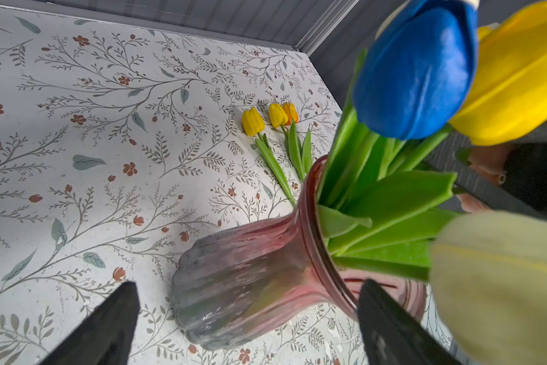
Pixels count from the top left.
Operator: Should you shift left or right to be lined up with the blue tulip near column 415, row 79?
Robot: My answer: right.
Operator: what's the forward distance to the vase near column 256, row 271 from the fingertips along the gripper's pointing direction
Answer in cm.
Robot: It's 7.1 cm.
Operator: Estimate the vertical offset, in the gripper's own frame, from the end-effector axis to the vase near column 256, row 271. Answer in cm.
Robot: Move 7.7 cm down.
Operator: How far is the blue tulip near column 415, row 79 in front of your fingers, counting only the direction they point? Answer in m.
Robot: Around 0.012 m to go.
